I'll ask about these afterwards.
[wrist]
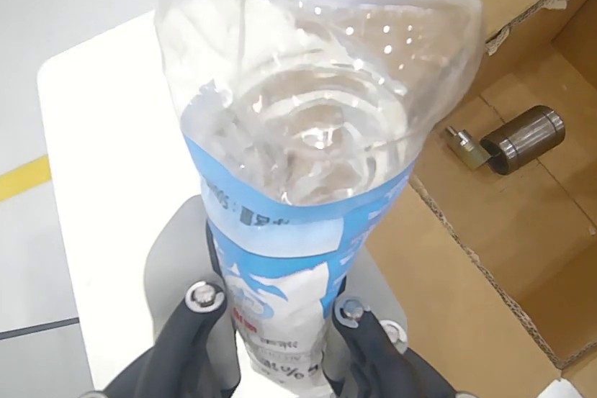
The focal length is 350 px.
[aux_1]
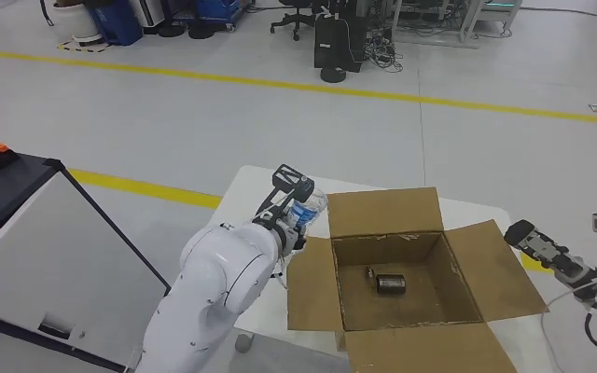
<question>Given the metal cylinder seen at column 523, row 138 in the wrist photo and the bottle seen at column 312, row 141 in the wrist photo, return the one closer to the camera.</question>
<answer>the bottle</answer>
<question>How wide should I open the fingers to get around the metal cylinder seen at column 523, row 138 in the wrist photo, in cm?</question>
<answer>~4.9 centimetres</answer>
